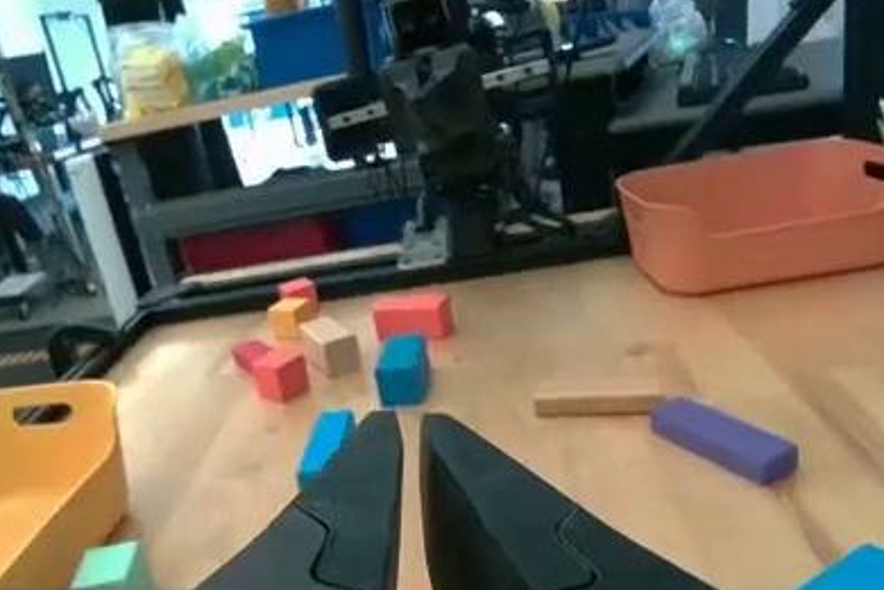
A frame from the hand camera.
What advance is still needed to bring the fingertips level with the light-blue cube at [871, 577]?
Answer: 13.5 centimeters.
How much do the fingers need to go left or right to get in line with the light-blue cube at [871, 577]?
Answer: 19.2 centimeters right, roughly.
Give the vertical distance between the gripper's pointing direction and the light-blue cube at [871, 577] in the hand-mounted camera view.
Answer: 13.1 centimeters down relative to the gripper axis.
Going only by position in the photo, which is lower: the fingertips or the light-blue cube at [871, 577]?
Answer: In the photo, the light-blue cube at [871, 577] appears lower than the fingertips.
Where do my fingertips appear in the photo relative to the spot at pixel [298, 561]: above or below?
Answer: The fingertips appear above the spot at pixel [298, 561] in the photo.
